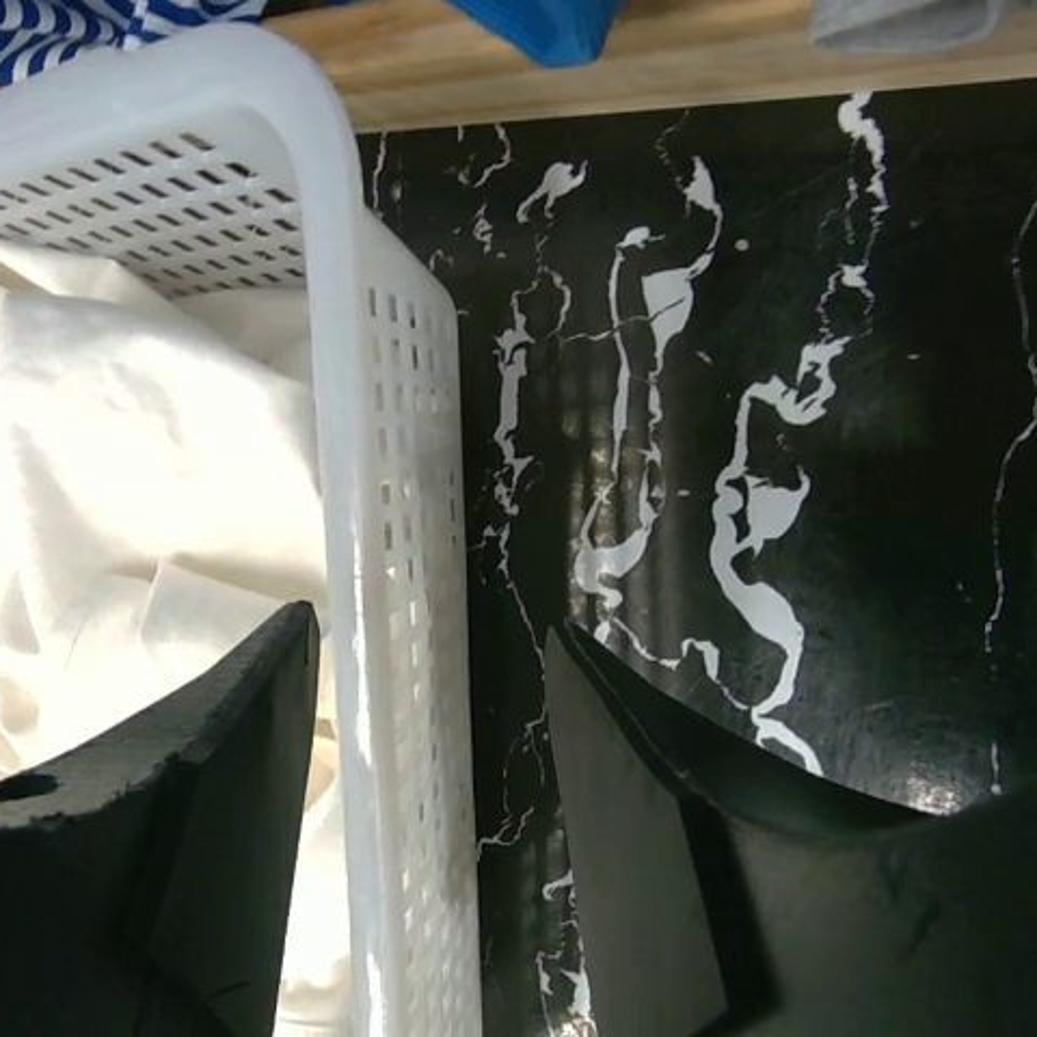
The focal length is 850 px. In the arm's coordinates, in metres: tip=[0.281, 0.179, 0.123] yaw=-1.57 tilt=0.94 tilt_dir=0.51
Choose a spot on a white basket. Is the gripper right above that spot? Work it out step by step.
White basket: at (195, 160)
Where the gripper would land: (642, 566)
Error right in the picture ≈ -0.079 m
Error up in the picture ≈ 0.102 m
Picture right, in the arm's axes = (cos(yaw), sin(yaw)) = (cos(-1.57), sin(-1.57)) = (0.001, -1.000)
Picture up, in the arm's axes = (-sin(yaw), cos(yaw)) = (1.000, 0.001)
Move = error right * picture right + error up * picture up = -0.079 * (0.001, -1.000) + 0.102 * (1.000, 0.001) = (0.102, 0.079) m
New position = tip + move = (0.281, 0.179) + (0.102, 0.079) = (0.383, 0.258) m
Distance to move = sqrt(0.102^2 + 0.079^2) = 0.129 m
Lined up (within 0.02 m)? 0.129 >= 0.02, so no
